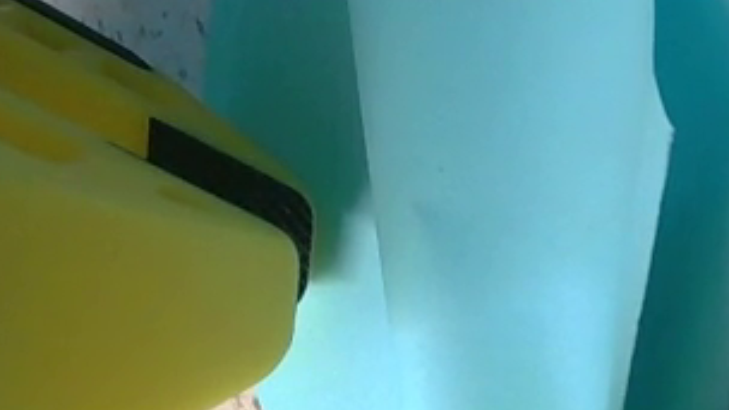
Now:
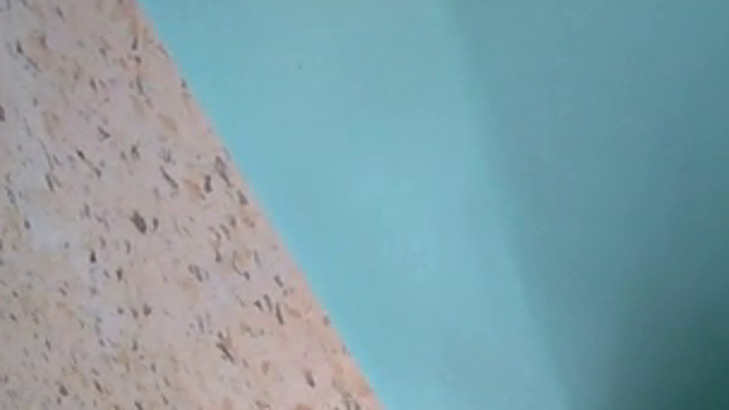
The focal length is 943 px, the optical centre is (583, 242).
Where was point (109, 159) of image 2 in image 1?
hidden
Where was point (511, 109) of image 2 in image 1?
out of view
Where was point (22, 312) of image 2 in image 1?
out of view
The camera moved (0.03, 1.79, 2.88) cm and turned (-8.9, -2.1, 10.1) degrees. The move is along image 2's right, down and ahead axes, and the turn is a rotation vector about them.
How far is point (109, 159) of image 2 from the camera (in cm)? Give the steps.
Match in image 1: hidden, so can't triangulate
Depth ≈ 14.0 cm
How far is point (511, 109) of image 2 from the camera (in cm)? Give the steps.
Match in image 1: out of view, so can't triangulate
Depth ≈ 8.2 cm
